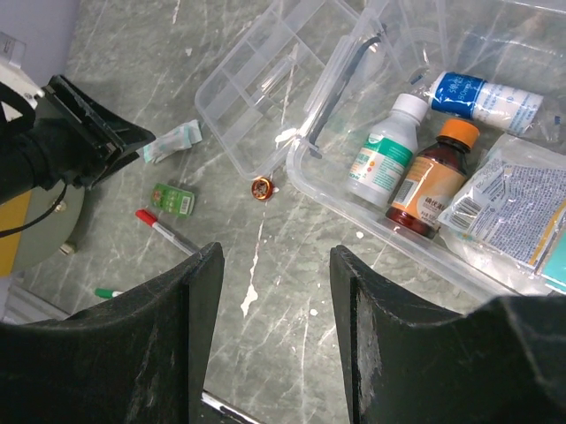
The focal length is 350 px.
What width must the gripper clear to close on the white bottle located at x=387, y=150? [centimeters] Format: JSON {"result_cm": 4.2}
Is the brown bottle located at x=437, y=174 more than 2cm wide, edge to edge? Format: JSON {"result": true}
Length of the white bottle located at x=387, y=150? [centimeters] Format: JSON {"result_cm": 9.9}
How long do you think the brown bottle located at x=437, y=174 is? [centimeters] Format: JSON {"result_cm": 9.8}
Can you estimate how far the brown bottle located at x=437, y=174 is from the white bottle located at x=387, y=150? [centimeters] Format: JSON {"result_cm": 4.6}
